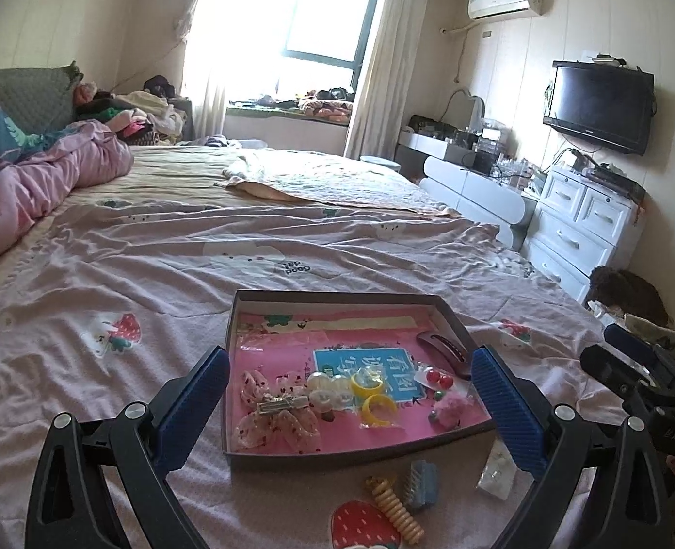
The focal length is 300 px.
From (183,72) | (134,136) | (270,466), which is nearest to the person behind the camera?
(270,466)

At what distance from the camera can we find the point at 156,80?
6.124 ft

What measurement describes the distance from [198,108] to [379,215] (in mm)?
2318

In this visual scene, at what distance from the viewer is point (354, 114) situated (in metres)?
2.514

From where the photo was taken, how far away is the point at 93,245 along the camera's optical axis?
17.36 inches

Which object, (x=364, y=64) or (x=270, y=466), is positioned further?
(x=364, y=64)

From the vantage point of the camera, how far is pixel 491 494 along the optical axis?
0.201m

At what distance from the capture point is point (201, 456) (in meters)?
0.208

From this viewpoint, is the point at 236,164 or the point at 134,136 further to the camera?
the point at 134,136

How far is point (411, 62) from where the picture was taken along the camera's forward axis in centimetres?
232.6

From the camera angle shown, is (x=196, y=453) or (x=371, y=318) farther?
(x=371, y=318)

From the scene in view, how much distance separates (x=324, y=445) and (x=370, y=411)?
60 millimetres

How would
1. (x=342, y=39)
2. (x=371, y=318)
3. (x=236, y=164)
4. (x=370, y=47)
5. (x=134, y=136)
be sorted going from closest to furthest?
(x=371, y=318) < (x=236, y=164) < (x=134, y=136) < (x=370, y=47) < (x=342, y=39)

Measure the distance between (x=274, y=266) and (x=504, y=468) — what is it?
1.482ft

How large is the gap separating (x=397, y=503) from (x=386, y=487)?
0.71 inches

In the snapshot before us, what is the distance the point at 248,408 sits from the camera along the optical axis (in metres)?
0.259

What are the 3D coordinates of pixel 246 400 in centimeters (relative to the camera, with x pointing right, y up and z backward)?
(-8.9, -12.2, -26.2)

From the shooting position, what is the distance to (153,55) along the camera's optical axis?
1.795m

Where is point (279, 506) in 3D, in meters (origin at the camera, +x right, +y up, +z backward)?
(-0.049, -0.188, -0.186)

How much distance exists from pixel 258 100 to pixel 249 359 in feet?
9.558

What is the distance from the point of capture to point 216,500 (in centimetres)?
17.5

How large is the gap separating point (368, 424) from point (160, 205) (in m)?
0.642

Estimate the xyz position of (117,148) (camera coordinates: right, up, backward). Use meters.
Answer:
(-0.828, 0.462, -0.818)
